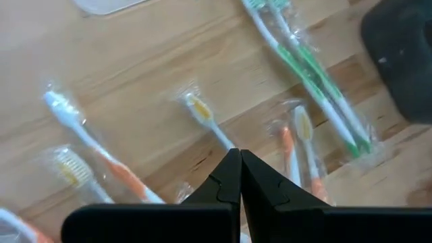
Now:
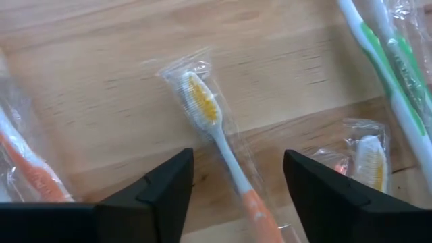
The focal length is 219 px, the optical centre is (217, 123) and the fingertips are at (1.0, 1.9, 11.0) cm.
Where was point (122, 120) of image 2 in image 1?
[154, 130]
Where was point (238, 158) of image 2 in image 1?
[228, 136]
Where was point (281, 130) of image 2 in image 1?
[249, 114]
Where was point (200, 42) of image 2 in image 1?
[190, 74]
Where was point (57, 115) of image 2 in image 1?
[116, 135]
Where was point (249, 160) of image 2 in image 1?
[234, 136]
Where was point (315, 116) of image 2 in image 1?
[267, 101]
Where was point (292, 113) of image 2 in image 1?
[253, 103]
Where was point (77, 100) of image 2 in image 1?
[126, 124]
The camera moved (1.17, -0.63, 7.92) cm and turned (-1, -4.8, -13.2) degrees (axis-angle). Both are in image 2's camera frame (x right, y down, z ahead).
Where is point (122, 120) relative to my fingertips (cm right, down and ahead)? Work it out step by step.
Same point in image 1: (154, 130)
Lens distortion: small
Corrected for the turn = (154, 130) rotated by (1, 4.8, 13.2) degrees = (174, 114)
Disparity in x = 174 - 122 = 52 px
Pixels from centre = 174 - 217 = -43 px
Depth = (focal length · move right - pixels from centre · move ahead) / disparity = (219 · 1.17 - (-43) · 7.92) / 52 = (256.23 - (-340.56)) / 52 = 596.79 / 52 = 11.5 cm
Right of the camera = (x - centre x) · depth / focal length = (122 - 217) · 11.5 / 219 = -5.0 cm
Down from the camera = (y - centre y) · depth / focal length = (120 - 123) · 11.5 / 219 = -0.2 cm
From the fingertips = (right, down, depth) - fingertips = (-5.0, -0.2, 11.5) - (1.0, 1.9, 11.0) = (-6.0, -2.1, 0.5) cm
If I closed now, would that point be between the fingertips? no
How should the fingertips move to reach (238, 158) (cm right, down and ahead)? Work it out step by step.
Same point in image 1: (228, 136)
Lens distortion: small
Corrected for the turn = (228, 136) rotated by (1, 4.8, 13.2) degrees = (243, 137)
Disparity in y = 137 - 158 = -21 px
Pixels from centre = 137 - 123 = 14 px
Depth = (focal length · move down - pixels from centre · move ahead) / disparity = (219 · (-0.63) - 14 · 7.92) / (-21) = (-137.97 - 110.88) / (-21) = -248.85 / (-21) = 11.8 cm
Right of the camera = (x - centre x) · depth / focal length = (238 - 217) · 11.8 / 219 = 1.1 cm
Down from the camera = (y - centre y) · depth / focal length = (158 - 123) · 11.8 / 219 = 1.9 cm
From the fingertips = (right, down, depth) - fingertips = (1.1, 1.9, 11.8) - (1.0, 1.9, 11.0) = (0.1, 0.0, 0.8) cm
If I closed now, would that point be between the fingertips? maybe
